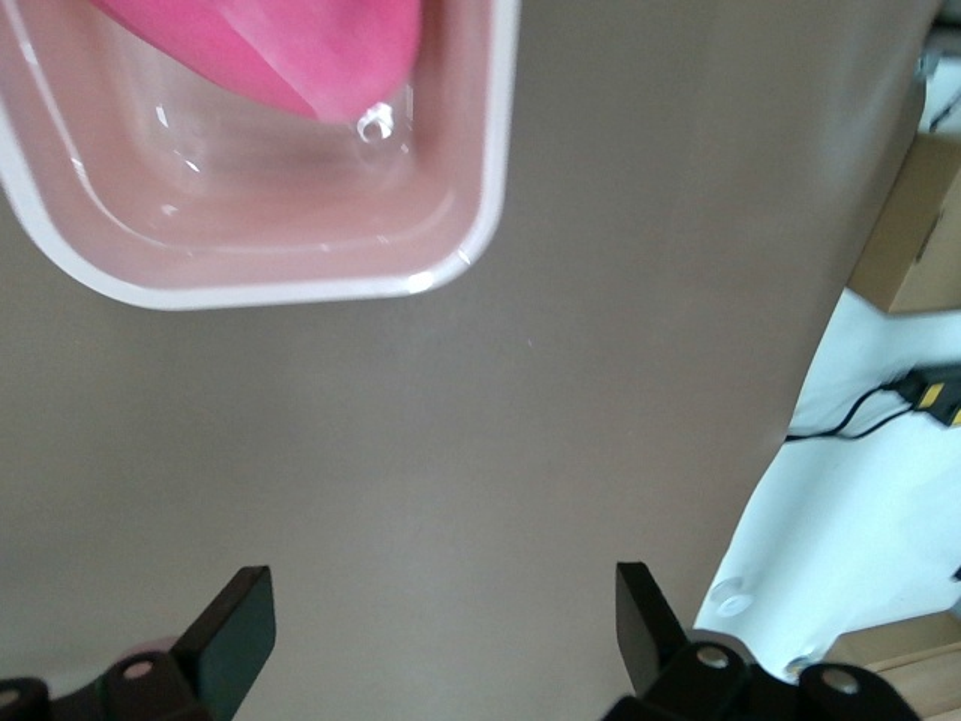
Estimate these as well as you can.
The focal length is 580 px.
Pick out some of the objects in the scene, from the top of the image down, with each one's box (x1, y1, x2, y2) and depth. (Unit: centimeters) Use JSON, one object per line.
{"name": "pink plastic tub", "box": [0, 0, 520, 309], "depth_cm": 38.3}
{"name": "pink cloth", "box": [92, 0, 420, 122], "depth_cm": 33.5}
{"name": "cardboard box", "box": [848, 134, 961, 314], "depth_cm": 54.4}
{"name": "cardboard box", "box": [826, 611, 961, 721], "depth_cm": 108.7}

